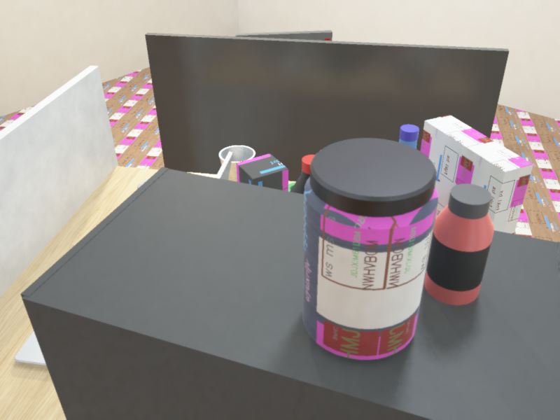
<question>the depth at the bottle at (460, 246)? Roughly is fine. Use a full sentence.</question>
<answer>The camera depth at the bottle at (460, 246) is 42 centimeters.</answer>
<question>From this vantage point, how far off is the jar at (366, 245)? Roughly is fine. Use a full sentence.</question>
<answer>The jar at (366, 245) is at a depth of 34 centimeters.</answer>
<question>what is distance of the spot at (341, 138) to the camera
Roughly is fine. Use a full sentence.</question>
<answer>The spot at (341, 138) lies at roughly 164 centimeters from the camera.</answer>
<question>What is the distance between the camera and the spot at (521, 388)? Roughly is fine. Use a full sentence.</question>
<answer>The image puts the spot at (521, 388) at a depth of 38 centimeters.</answer>
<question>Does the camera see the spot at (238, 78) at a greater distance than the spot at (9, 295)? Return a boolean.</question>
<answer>True</answer>
